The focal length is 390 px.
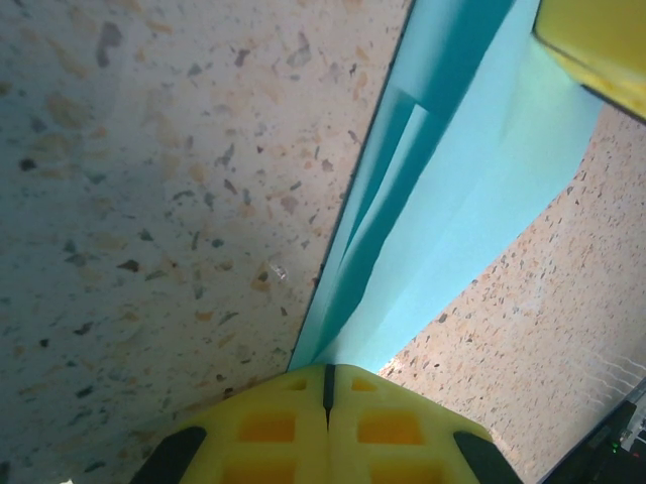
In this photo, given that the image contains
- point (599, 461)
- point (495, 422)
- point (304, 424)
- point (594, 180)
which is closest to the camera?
point (304, 424)

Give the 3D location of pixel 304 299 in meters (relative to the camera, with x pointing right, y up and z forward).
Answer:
(-0.004, -0.012, 0.081)

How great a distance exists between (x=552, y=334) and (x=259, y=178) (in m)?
0.182

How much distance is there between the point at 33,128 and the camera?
0.148ft

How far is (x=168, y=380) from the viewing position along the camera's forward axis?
68 mm

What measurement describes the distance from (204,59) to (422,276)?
0.074 meters

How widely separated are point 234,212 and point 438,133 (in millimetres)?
49

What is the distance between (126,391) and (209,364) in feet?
0.047

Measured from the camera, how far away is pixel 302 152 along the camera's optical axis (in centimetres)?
6.8

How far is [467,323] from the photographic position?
0.426ft

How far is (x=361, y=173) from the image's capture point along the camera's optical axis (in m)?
0.078

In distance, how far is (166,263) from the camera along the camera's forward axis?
2.38 inches

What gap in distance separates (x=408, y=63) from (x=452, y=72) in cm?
1.3

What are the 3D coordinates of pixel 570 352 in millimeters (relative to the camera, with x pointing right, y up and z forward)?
(141, -63, 221)

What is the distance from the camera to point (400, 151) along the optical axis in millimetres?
82

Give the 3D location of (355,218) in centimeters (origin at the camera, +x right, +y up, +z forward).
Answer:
(0.7, 0.5, 8.2)

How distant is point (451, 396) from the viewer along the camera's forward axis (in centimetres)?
14.4

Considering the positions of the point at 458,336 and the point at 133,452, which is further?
the point at 458,336

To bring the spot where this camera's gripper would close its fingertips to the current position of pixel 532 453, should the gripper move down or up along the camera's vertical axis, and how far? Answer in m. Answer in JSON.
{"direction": "down", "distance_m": 0.104}

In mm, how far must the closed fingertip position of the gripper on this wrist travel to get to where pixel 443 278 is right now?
44

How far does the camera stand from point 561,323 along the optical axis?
19.1 cm

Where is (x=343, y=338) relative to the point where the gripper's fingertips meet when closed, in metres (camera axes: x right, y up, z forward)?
(0.004, 0.011, 0.000)

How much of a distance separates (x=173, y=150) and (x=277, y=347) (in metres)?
0.045

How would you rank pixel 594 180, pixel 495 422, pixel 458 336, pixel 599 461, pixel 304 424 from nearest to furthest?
pixel 304 424 < pixel 458 336 < pixel 594 180 < pixel 495 422 < pixel 599 461

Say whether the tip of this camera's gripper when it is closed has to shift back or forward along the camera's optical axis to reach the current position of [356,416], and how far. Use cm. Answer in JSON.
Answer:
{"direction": "back", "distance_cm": 2.6}

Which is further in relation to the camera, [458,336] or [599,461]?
[599,461]
